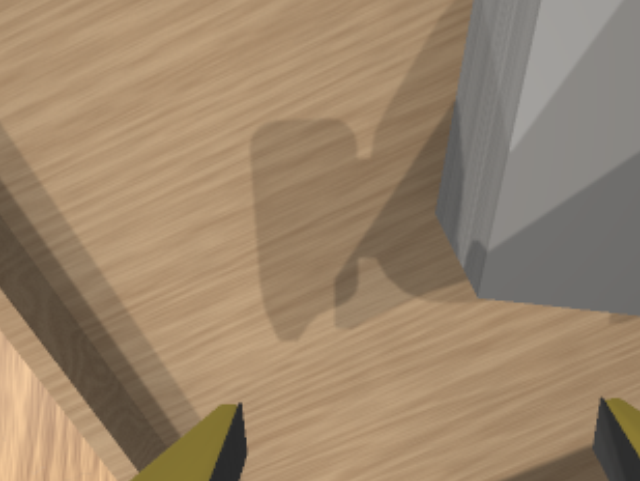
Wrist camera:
- How deep is the tray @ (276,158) relative to the fingertips, in the gripper's pointing direction in centimetres? Roughly is fine.
- 4 centimetres
- Tell me the distance from the camera to the block. Give it in centimetres. Roughly is fine.
- 9 centimetres
- Relative to the gripper, how far over to the left or right is the tray in centimetres? Roughly is fine.
- left: 4 centimetres
